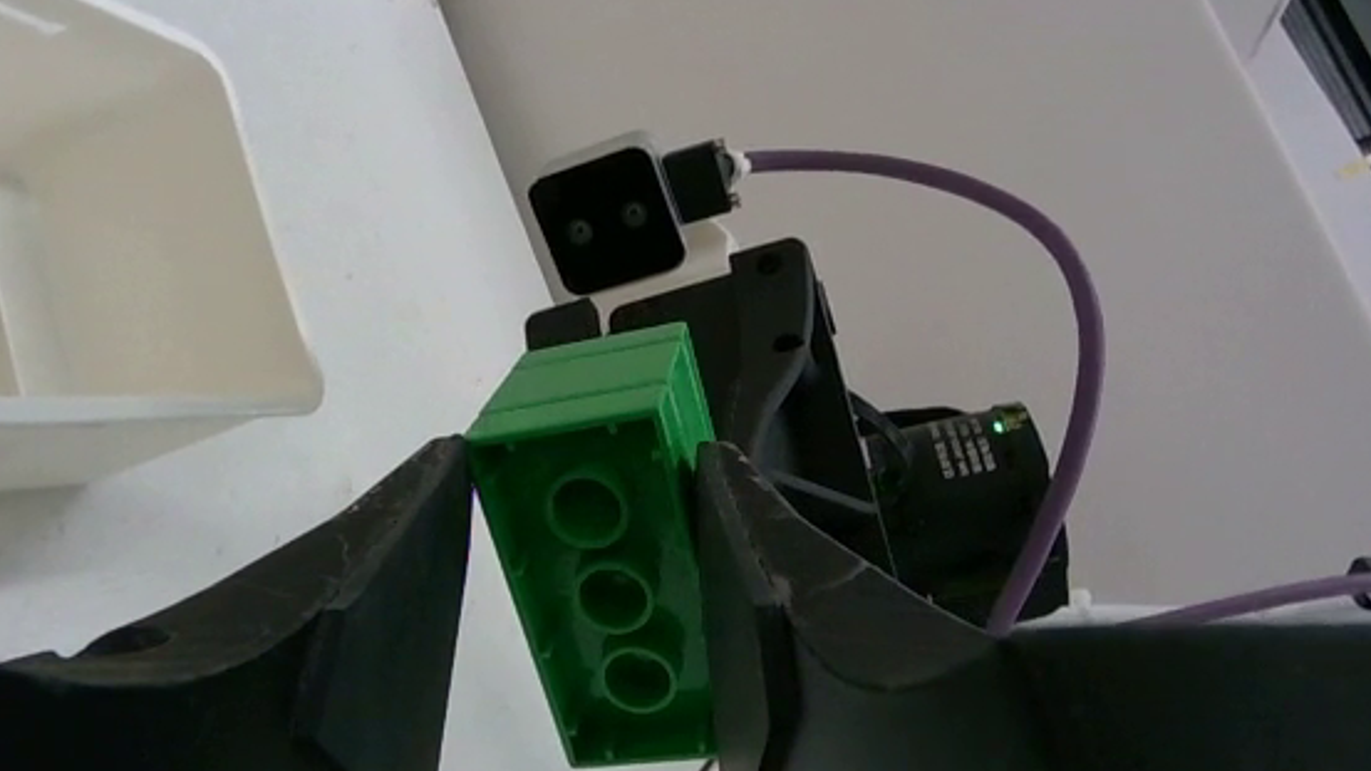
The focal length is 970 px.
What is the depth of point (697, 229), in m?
0.31
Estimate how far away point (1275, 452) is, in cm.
67.9
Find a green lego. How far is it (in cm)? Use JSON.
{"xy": [593, 427], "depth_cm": 14.0}
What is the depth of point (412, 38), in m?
0.76
